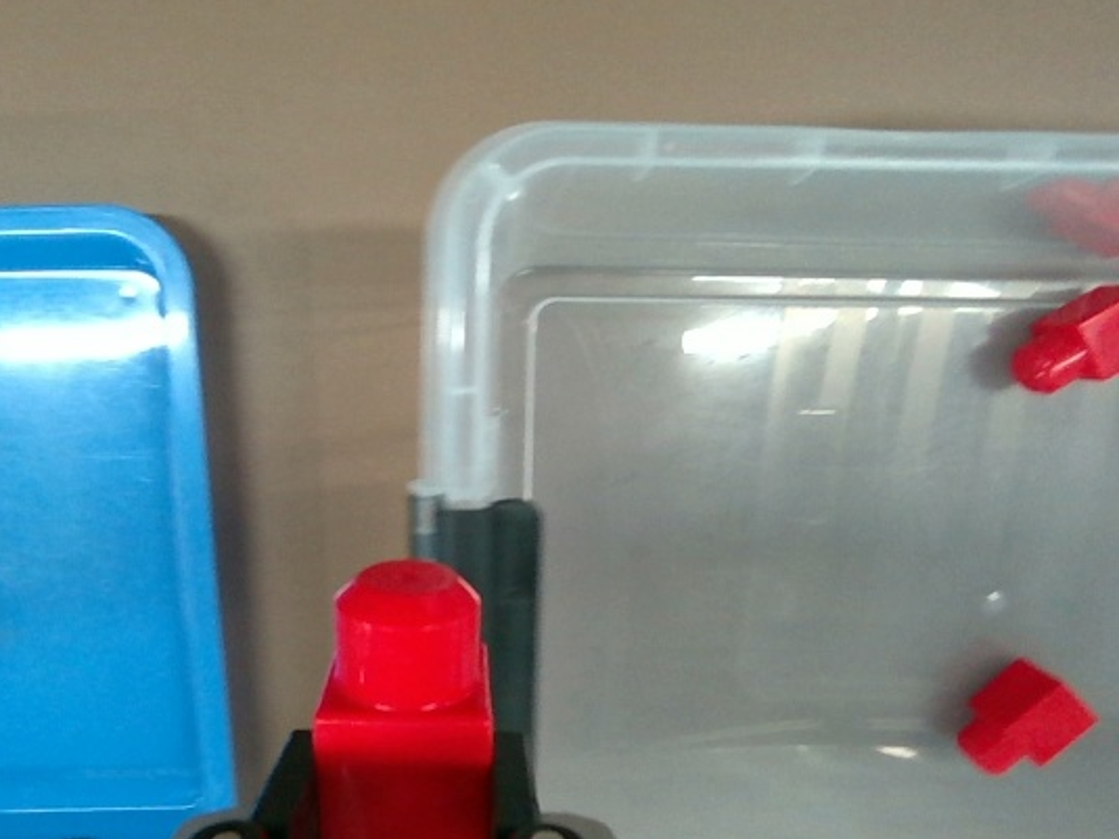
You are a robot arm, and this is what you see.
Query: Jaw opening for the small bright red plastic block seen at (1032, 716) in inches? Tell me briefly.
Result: Best guess: 2.3 in.
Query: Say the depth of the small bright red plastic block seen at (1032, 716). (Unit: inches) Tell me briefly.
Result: Roughly 15.8 in.
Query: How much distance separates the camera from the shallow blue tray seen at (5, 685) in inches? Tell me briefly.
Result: Estimated at 16.6 in.
